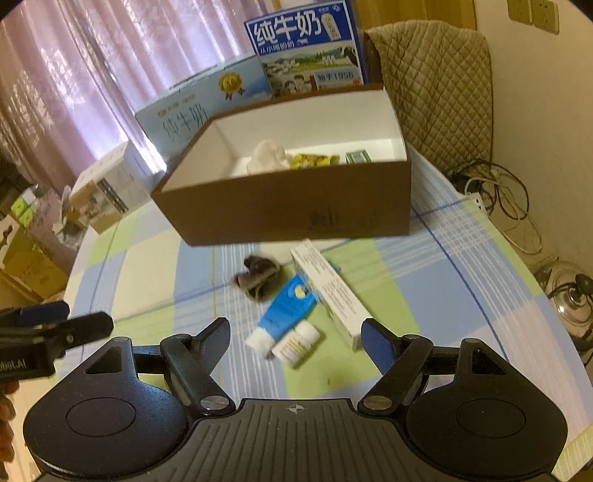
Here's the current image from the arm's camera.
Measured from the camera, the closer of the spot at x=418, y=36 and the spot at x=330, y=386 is the spot at x=330, y=386.
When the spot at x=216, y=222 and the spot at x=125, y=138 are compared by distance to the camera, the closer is the spot at x=216, y=222.
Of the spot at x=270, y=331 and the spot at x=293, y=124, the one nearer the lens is the spot at x=270, y=331.
